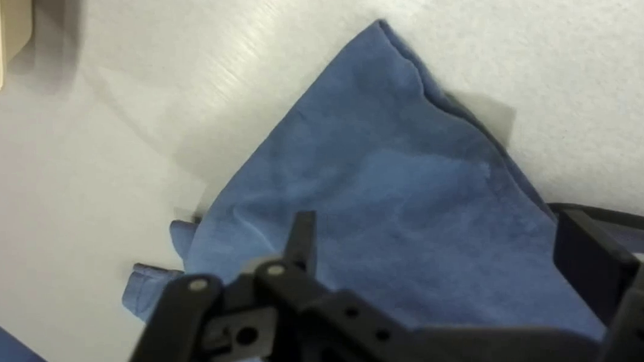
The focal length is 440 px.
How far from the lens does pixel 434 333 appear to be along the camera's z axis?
3.69 inches

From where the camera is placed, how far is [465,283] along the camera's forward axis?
0.266 meters

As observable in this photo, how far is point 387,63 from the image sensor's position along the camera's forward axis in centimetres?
23.3

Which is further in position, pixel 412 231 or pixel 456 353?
pixel 412 231

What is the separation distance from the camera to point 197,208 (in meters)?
0.367

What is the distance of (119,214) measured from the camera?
41.0cm

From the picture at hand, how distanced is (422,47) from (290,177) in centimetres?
11.7

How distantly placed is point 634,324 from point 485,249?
0.172 meters

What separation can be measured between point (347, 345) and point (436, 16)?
0.606ft

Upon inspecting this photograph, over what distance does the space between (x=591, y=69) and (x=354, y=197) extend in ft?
0.476

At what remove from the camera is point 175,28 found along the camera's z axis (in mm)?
286

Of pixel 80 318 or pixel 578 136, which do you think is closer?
pixel 578 136

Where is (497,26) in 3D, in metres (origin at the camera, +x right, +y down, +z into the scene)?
(0.086, -0.076, 0.211)

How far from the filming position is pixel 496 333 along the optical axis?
3.70 inches

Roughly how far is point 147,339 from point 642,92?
0.227m

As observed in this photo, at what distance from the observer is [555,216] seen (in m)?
0.241

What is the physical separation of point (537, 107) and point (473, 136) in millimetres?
35

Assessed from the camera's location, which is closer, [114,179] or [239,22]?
[239,22]

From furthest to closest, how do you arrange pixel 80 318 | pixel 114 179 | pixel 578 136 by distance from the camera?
pixel 80 318 > pixel 114 179 > pixel 578 136

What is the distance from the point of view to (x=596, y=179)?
0.750 ft

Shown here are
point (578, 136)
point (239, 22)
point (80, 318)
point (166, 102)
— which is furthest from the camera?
point (80, 318)

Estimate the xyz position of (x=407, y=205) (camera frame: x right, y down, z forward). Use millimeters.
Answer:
(51, 14, 263)

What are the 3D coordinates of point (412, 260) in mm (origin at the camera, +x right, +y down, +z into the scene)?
(56, 50, 275)
